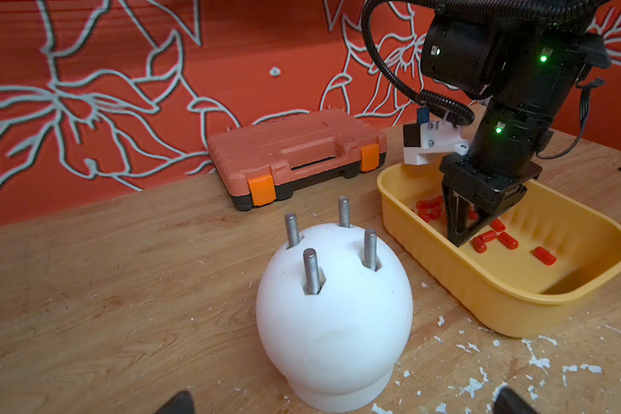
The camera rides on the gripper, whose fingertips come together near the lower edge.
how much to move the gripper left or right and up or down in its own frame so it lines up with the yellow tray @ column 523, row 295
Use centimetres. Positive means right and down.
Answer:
[13.8, 5.8]
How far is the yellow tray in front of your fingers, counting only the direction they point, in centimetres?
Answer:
12.5
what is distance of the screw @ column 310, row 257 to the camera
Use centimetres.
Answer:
17.5
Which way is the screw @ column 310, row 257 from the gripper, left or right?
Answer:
left
